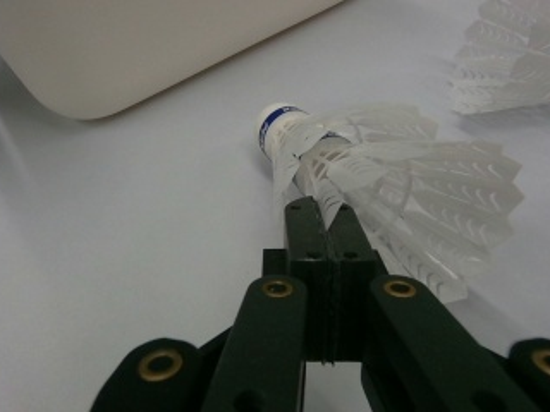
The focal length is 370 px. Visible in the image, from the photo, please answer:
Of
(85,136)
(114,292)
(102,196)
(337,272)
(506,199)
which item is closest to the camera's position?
(337,272)

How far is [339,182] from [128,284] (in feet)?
0.299

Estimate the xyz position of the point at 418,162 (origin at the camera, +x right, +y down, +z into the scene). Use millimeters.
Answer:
(44, -13, 114)

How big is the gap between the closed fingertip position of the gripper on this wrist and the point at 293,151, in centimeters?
3.3

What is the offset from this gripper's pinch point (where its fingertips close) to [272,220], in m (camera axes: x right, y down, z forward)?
(-0.012, 0.000, 0.045)

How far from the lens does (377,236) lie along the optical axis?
0.120 m

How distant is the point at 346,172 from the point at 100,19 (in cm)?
13.4

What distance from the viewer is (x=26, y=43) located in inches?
6.41

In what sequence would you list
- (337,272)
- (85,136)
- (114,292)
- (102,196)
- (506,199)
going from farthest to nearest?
(85,136)
(102,196)
(114,292)
(506,199)
(337,272)

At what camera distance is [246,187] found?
0.556ft

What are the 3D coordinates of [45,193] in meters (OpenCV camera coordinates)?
(-0.110, -0.006, 0.180)

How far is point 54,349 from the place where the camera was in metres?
0.132

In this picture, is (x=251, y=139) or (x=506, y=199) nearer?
(x=506, y=199)

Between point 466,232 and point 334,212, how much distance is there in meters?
0.046

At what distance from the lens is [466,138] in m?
0.175

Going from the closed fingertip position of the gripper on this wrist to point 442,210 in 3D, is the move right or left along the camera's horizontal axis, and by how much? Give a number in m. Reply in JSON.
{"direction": "right", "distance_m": 0.042}

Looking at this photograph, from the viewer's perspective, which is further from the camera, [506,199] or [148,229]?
[148,229]

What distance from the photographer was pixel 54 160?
193mm

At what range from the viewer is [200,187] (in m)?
0.172

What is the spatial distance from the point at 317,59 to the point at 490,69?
95 mm

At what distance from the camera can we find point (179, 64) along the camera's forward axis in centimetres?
20.5

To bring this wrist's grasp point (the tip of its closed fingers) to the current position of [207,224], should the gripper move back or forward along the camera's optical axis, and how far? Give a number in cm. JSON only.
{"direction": "forward", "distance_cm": 4.7}

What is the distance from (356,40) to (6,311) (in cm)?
23.1

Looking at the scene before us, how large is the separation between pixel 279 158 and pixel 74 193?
4.10 inches

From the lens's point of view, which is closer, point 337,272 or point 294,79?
point 337,272

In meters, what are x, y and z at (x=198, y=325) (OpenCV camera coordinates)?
(-0.027, 0.042, 0.133)

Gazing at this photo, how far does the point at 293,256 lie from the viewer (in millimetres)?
79
